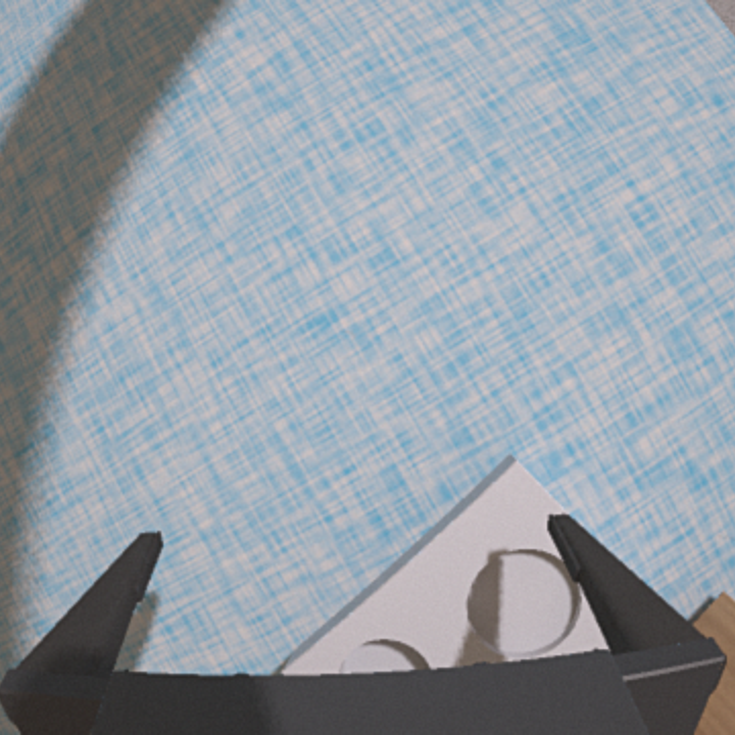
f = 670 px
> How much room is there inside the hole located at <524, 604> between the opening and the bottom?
5 millimeters
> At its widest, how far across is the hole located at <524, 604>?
33 millimeters
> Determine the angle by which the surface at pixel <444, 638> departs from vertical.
90°
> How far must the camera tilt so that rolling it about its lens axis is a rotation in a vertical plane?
82°
